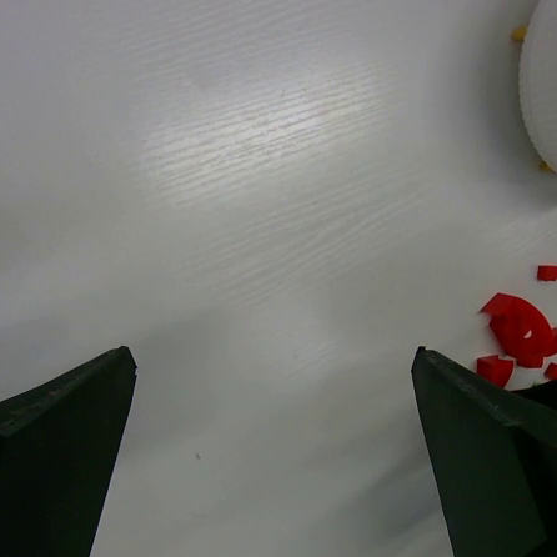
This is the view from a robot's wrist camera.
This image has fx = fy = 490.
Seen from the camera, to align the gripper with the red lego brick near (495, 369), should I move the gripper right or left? right
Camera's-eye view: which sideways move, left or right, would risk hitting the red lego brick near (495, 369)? right
